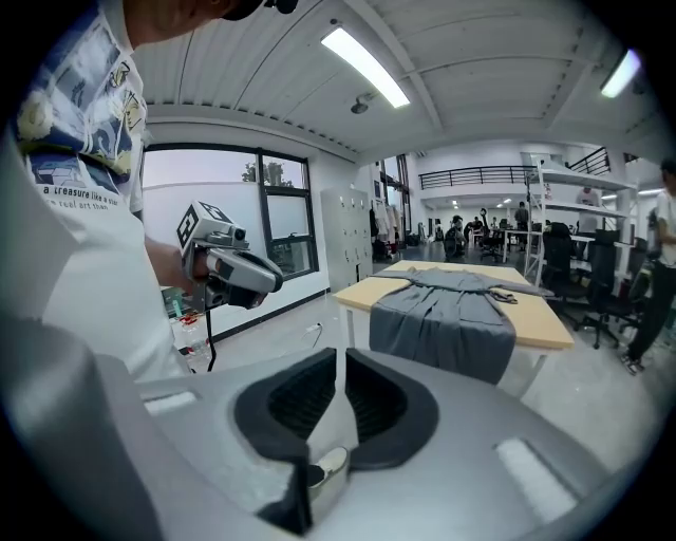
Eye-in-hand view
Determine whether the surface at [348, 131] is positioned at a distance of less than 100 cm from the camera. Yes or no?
no
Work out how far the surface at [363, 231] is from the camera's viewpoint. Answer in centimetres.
297.4
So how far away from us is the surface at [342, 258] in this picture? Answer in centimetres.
263.9
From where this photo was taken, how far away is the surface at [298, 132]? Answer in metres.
2.042
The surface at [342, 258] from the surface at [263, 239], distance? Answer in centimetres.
130.4
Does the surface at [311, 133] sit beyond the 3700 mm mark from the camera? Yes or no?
no
